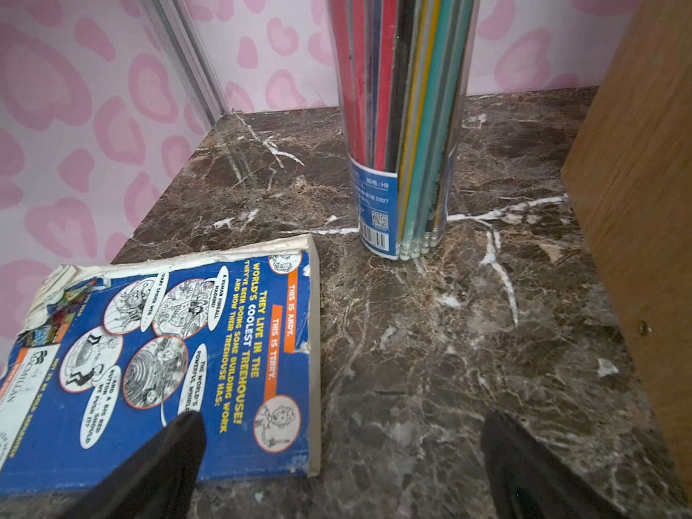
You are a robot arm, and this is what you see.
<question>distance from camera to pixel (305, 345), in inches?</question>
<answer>Depth: 6.3 in.</answer>
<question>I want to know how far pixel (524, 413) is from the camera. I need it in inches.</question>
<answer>5.9 in.</answer>
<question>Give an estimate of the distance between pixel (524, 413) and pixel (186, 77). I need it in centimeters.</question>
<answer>About 48.4 cm.</answer>
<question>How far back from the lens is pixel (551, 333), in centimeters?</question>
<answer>Roughly 17.2 cm.</answer>
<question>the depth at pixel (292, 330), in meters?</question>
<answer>Maybe 0.167 m.</answer>
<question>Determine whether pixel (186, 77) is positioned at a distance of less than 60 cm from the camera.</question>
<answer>yes</answer>
